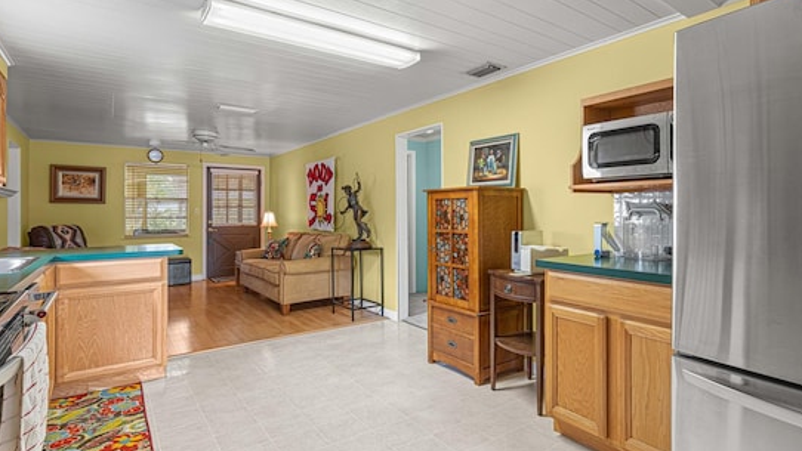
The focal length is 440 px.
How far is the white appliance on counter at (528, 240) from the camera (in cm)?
309.4
